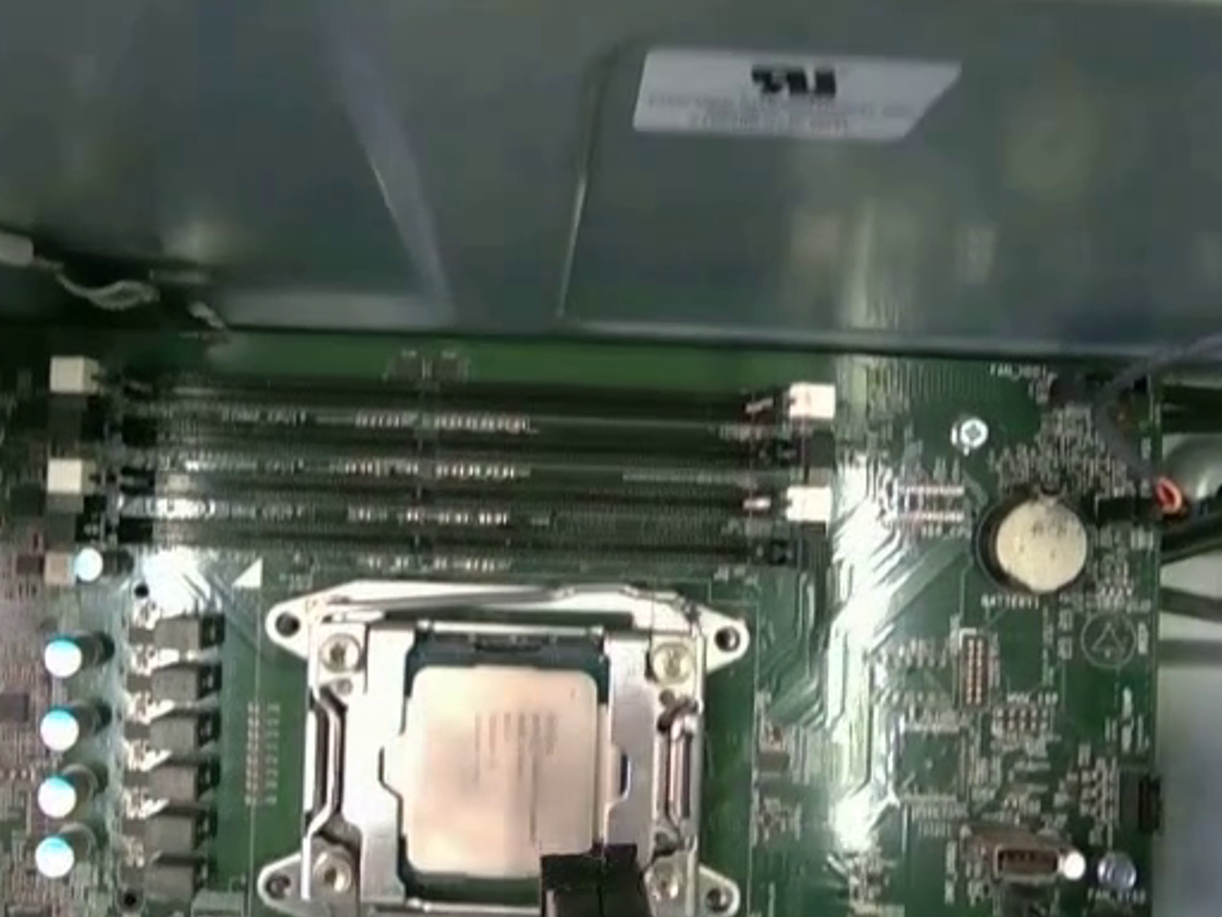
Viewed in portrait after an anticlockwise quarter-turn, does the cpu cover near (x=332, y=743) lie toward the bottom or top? bottom
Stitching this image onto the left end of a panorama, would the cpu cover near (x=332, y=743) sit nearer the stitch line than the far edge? no
